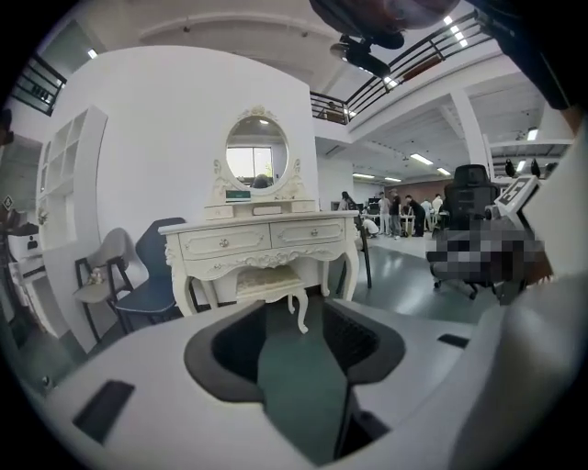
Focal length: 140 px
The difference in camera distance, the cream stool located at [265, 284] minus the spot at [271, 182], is -0.249 m.
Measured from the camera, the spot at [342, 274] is 1.087 m away.
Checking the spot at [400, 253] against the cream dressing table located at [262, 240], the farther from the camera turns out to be the spot at [400, 253].
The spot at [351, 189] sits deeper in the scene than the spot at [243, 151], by 2.709 m.
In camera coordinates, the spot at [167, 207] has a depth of 0.661 m.
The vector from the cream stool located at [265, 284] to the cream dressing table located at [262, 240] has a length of 0.220 m.
